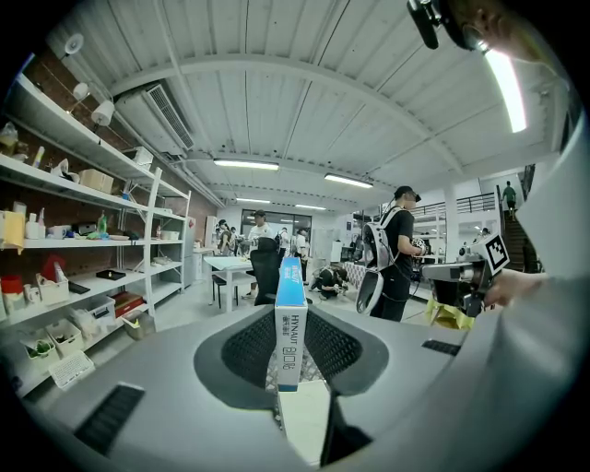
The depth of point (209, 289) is 6.8 feet.
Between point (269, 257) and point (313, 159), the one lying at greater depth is point (313, 159).
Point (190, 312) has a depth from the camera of 5.3 feet.
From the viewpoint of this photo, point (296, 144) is 7.4 feet away.
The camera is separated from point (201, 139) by 6.5 feet.
